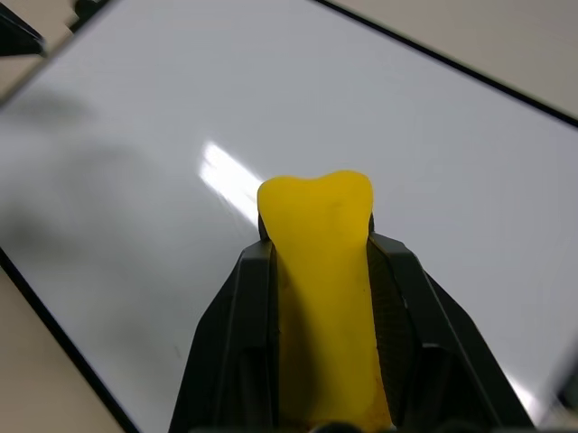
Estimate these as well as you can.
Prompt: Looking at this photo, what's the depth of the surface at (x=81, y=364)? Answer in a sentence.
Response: It's about 13.2 cm away.

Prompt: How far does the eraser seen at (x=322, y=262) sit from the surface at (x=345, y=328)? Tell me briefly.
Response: roughly 1.8 cm

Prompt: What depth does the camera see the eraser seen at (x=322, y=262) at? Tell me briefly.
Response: Close to 9.3 cm.

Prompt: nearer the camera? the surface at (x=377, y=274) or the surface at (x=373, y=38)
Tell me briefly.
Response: the surface at (x=377, y=274)

